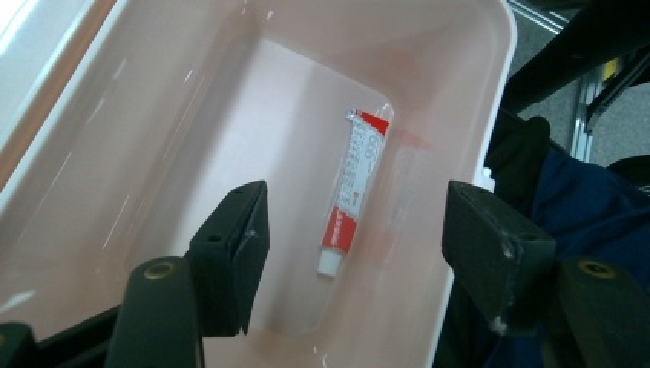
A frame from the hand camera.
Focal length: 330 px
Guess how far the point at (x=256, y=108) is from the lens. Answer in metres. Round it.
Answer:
The point at (x=256, y=108) sits about 0.25 metres away.
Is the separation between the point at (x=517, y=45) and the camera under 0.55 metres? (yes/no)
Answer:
no
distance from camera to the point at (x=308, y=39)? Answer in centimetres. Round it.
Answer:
Looks like 25 centimetres.
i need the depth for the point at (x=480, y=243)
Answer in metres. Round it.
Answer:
0.08 metres, roughly.
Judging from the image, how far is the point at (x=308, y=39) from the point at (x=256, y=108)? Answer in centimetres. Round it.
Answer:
Estimated: 7 centimetres.
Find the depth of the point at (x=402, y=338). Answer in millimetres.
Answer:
The point at (x=402, y=338) sits about 151 millimetres away.
